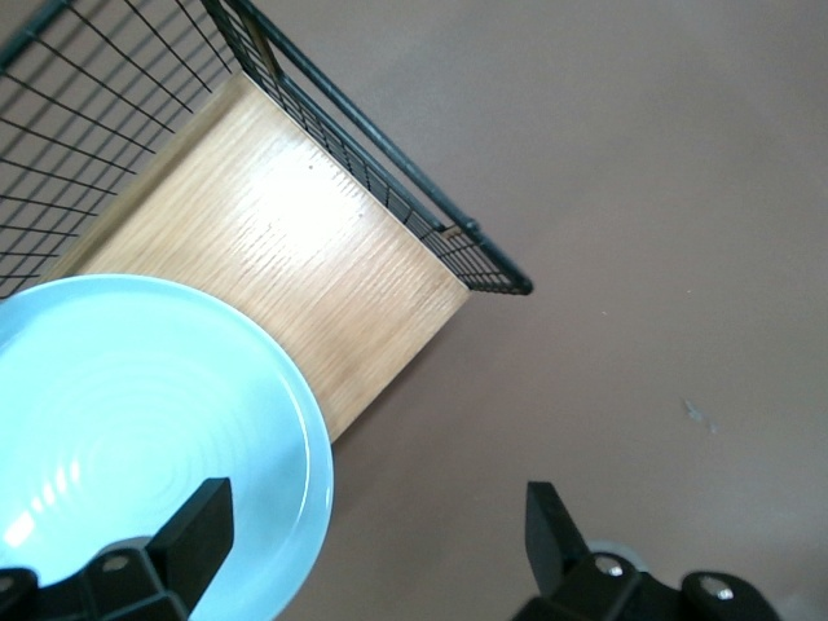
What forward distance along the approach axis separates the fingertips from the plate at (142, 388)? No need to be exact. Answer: 7 centimetres
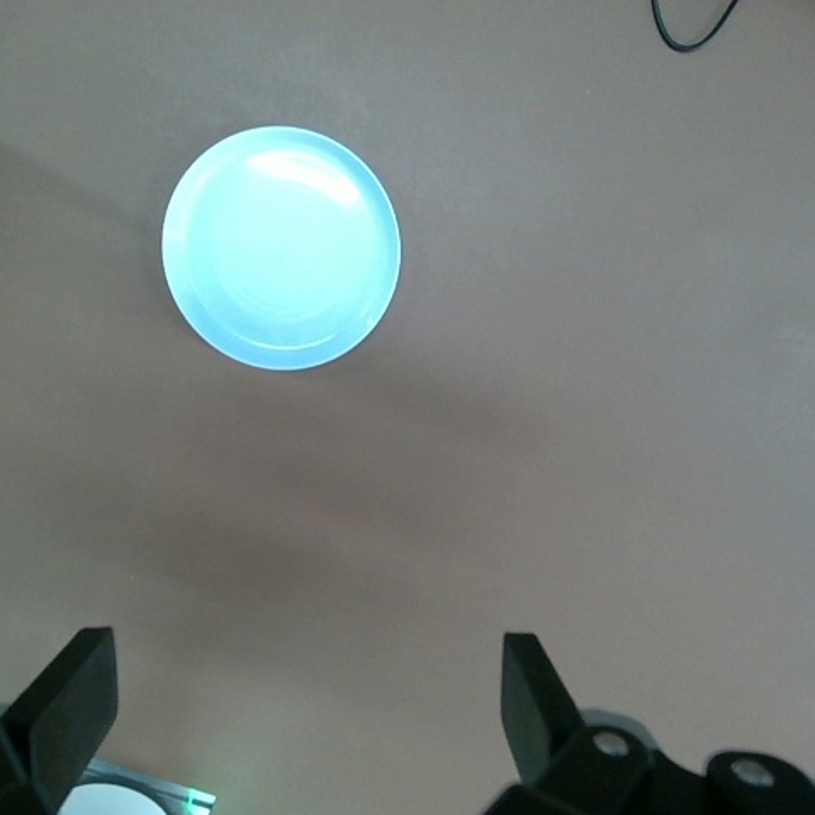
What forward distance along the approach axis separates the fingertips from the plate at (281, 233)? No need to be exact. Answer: 38 centimetres
